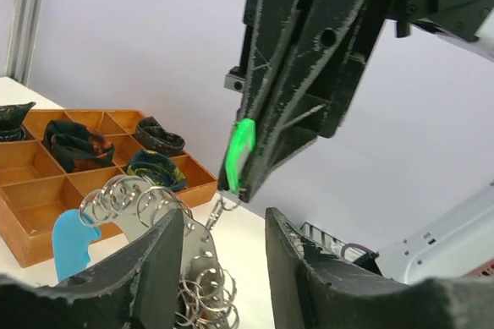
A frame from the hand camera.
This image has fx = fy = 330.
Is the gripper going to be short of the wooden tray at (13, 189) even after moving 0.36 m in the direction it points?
no
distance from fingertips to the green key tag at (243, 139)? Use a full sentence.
The gap from the gripper tips to the green key tag at (243, 139) is around 4.3 cm.
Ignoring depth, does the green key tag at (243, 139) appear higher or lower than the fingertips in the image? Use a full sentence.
The green key tag at (243, 139) is higher in the image.
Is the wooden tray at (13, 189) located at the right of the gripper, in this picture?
no
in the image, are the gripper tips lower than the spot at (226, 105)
Yes.
